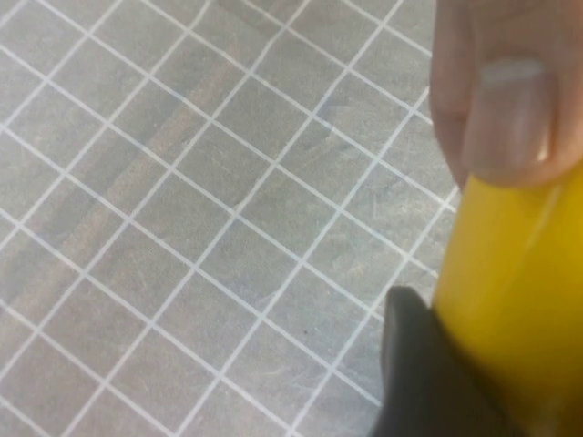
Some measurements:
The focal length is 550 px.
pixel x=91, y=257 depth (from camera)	0.33 metres
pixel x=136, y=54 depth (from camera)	0.37 metres
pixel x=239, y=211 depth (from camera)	0.34 metres
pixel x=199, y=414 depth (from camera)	0.31 metres
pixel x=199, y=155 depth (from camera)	0.35 metres
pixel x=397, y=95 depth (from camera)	0.37 metres
